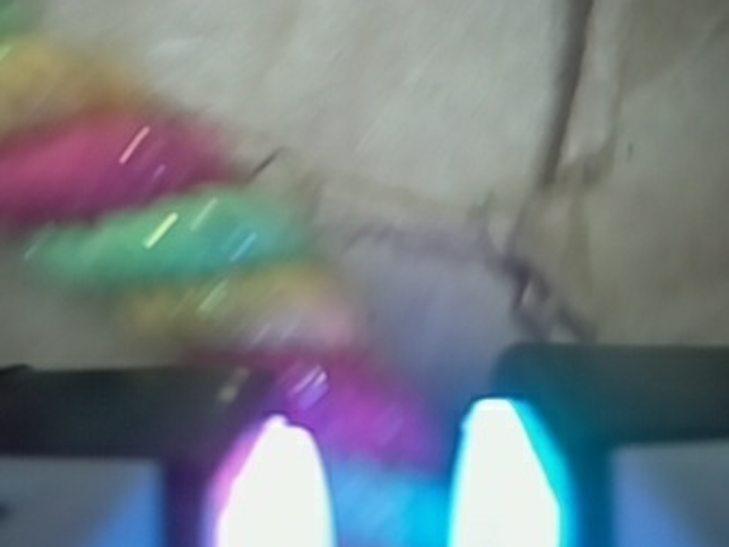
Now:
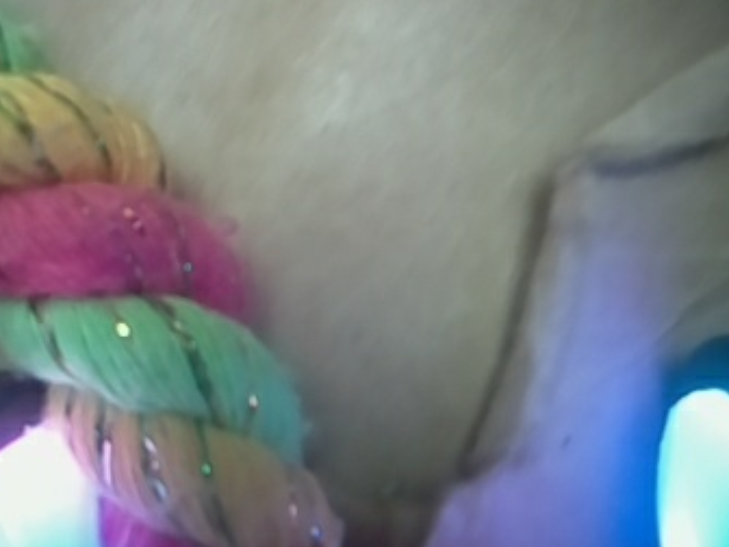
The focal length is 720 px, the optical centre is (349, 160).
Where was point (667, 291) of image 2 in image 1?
[689, 17]
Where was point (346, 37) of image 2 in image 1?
out of view
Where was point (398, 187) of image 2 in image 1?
out of view
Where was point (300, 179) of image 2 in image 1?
out of view
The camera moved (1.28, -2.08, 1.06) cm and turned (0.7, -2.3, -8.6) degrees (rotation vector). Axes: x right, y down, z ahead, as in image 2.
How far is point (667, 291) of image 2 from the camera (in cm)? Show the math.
Same point in image 1: (689, 17)
Lens distortion: small
Corrected for the turn = (689, 17) rotated by (-0.7, 2.3, 8.6) degrees = (742, 79)
Shift in y = 79 - 291 = -212 px
Pixels from centre = 79 - 160 = -81 px
Depth = (focal length * move down - pixels from centre * move ahead) / shift = (720 * (-2.08) - (-81) * 1.06) / (-212) = (-1497.6 - (-85.86)) / (-212) = -1411.74 / (-212) = 6.7 cm
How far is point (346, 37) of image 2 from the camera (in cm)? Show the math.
Same point in image 1: out of view, so can't triangulate
Depth by eye ≈ 7.0 cm
